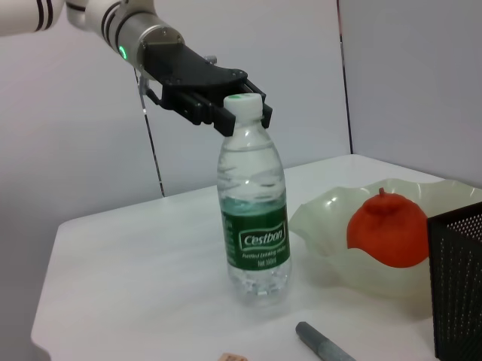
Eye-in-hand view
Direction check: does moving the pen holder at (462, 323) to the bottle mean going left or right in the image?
Left.
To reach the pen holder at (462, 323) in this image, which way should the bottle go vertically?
Down.
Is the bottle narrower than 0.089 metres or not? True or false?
True.
